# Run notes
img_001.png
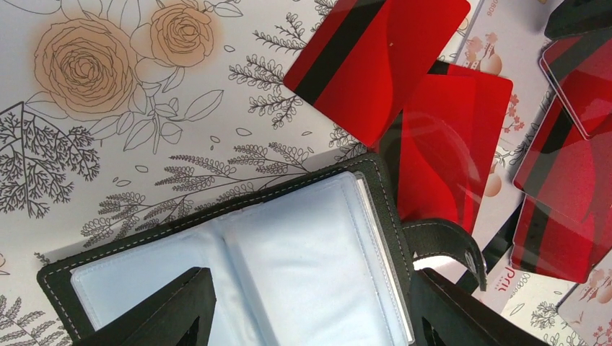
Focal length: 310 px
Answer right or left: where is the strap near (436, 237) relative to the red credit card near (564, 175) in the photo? Left.
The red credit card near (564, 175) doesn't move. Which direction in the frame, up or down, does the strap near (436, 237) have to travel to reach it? Up.
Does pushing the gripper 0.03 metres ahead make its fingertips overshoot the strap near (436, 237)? No.
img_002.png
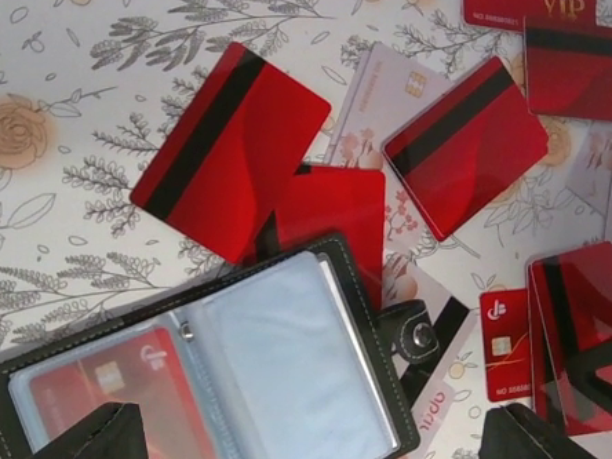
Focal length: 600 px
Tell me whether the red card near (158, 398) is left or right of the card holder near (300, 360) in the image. Left.
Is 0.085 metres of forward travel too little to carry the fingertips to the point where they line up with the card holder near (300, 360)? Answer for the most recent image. Yes.
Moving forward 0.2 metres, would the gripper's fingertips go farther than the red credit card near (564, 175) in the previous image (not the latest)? Yes.
